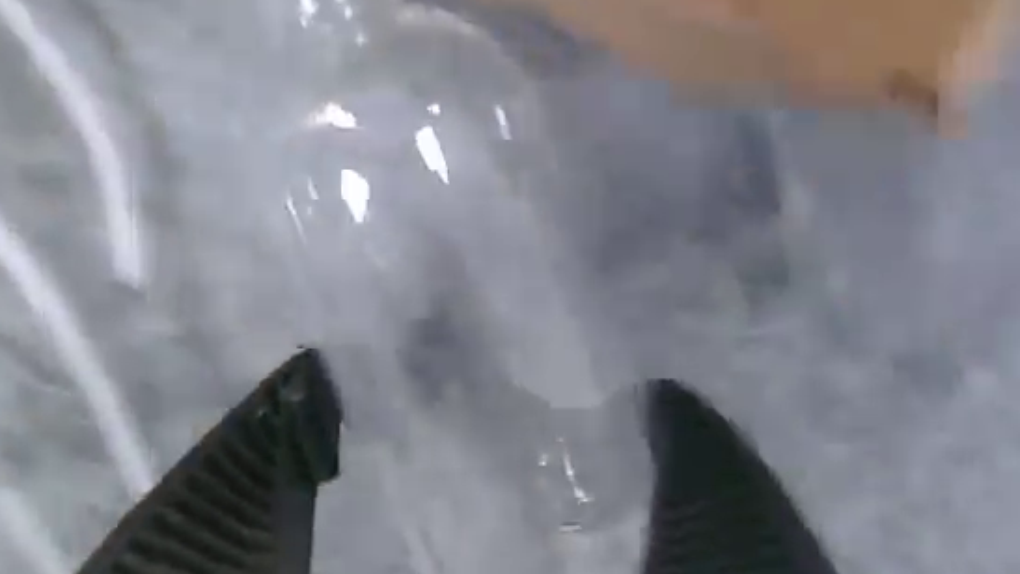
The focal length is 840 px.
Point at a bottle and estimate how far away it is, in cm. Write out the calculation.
Location: (405, 138)
Opposite edges: (315, 343), (567, 263)
Size in the image = √((567 − 315)² + (343 − 263)²) = 264 px
Physical size ≈ 4.4 cm
Depth = focal length × physical size / size in the image = 840 × 4.4 / 264 = 14.0 cm
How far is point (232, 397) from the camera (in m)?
0.139
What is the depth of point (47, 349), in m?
0.133
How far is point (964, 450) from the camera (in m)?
0.158
